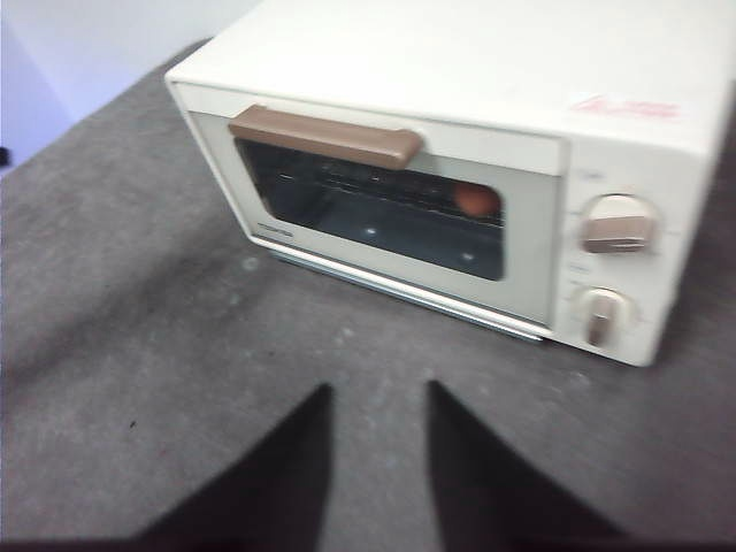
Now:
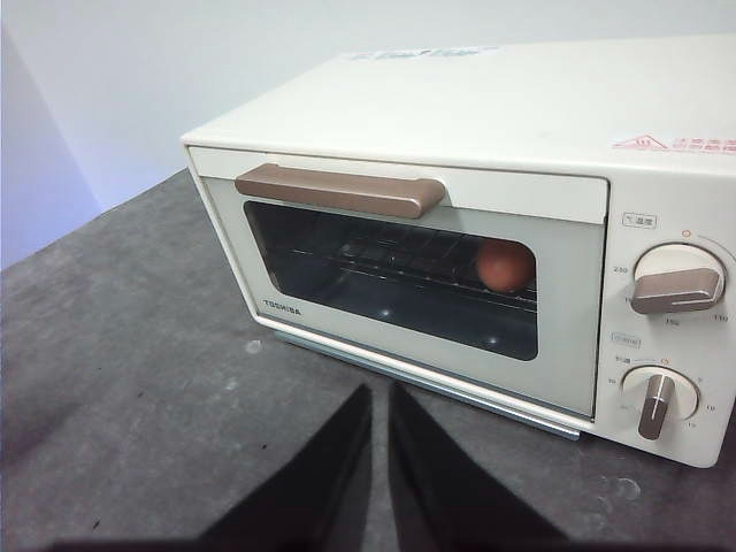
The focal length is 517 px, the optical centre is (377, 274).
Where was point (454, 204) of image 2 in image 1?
[433, 152]
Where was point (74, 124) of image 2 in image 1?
[29, 19]
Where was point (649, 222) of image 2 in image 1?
[598, 177]
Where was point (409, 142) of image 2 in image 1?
[392, 91]
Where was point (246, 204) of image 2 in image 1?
[237, 139]
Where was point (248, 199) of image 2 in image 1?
[239, 136]
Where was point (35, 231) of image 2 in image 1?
[6, 137]
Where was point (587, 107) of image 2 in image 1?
[556, 56]
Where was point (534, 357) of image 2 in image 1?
[502, 278]
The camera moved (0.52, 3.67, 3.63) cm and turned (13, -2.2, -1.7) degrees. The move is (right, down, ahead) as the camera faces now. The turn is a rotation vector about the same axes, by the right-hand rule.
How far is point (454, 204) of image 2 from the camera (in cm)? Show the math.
Same point in image 1: (433, 152)
Lens distortion: small
With the camera's turn undone = (433, 152) rotated by (-13, 2.2, 1.7) degrees = (453, 273)
Shift in y = 273 − 204 = 69 px
Pixels from centre = 273 − 274 = -1 px
Depth = (focal length × move down − pixels from centre × move ahead) / shift = (517 × 3.67 − (-1) × 3.63) / 69 = (1897.39 − (-3.63)) / 69 = 1901.02 / 69 = 27.6 cm
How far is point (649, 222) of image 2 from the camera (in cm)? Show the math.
Same point in image 1: (598, 177)
Lens distortion: small
With the camera's turn undone = (598, 177) rotated by (-13, 2.2, 1.7) degrees = (619, 302)
Shift in y = 302 − 222 = 80 px
Pixels from centre = 302 − 274 = 28 px
Depth = (focal length × move down − pixels from centre × move ahead) / shift = (517 × 3.67 − 28 × 3.63) / 80 = (1897.39 − 101.64) / 80 = 1795.75 / 80 = 22.4 cm
